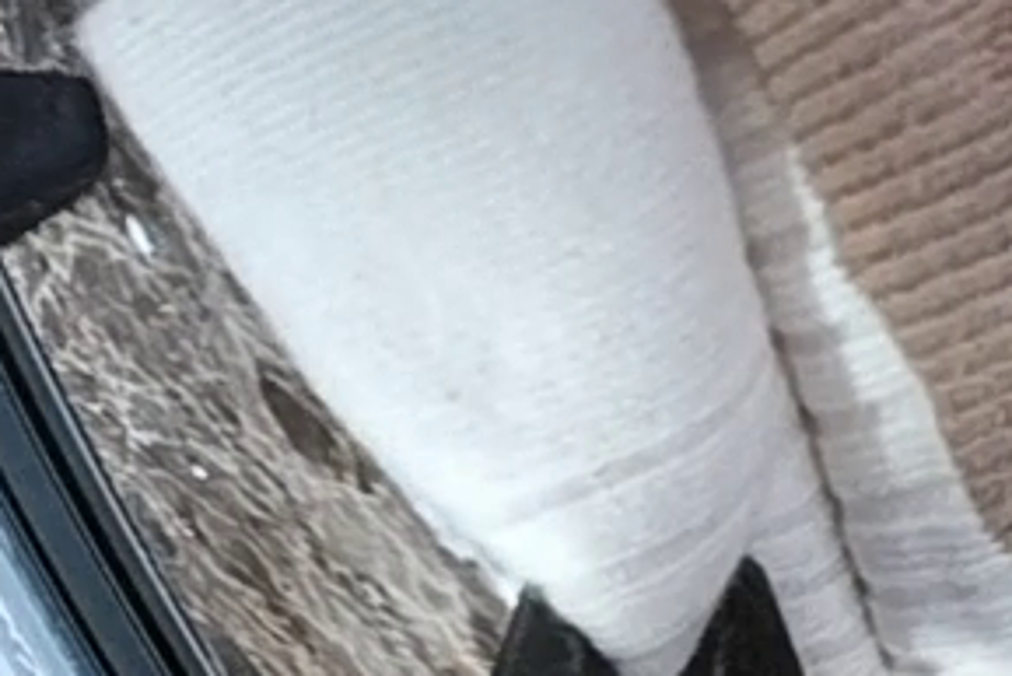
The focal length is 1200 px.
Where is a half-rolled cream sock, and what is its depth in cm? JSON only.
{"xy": [400, 64], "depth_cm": 6.5}
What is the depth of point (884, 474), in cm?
7.6
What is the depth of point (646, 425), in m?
0.070
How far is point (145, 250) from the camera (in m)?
0.142
